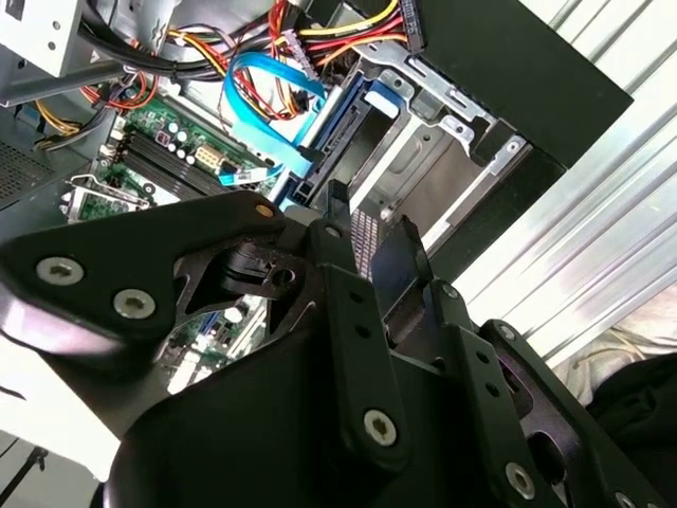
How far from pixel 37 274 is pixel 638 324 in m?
0.801

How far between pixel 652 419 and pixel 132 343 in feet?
2.610

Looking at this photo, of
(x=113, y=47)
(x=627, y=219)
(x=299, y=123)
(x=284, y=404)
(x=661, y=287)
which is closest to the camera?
(x=284, y=404)

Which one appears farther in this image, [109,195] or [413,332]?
[109,195]

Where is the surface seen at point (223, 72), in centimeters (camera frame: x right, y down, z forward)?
(-7.3, -11.6, 26.9)

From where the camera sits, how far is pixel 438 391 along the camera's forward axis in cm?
8.8

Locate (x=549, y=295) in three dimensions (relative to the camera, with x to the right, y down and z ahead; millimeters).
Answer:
(215, 44, 421)

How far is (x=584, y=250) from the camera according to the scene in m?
0.392

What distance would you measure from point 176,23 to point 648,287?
1.563 ft

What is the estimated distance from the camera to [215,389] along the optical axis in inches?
2.59

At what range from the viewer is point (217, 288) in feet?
0.346

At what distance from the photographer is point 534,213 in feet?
1.245

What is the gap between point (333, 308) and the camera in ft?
0.278

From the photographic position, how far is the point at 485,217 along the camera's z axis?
7.85 inches

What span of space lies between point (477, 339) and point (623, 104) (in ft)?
0.437

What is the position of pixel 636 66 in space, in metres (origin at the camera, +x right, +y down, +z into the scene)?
(0.226, -0.140, 0.313)

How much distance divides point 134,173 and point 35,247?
13.70 inches

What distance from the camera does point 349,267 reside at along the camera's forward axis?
0.105m

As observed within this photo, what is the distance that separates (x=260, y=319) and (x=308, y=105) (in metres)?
0.225

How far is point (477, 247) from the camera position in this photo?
0.207m

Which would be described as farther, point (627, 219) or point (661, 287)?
point (661, 287)

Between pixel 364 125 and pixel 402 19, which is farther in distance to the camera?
pixel 364 125

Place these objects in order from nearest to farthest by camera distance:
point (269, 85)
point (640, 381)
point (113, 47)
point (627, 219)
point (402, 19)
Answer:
point (402, 19)
point (113, 47)
point (269, 85)
point (627, 219)
point (640, 381)
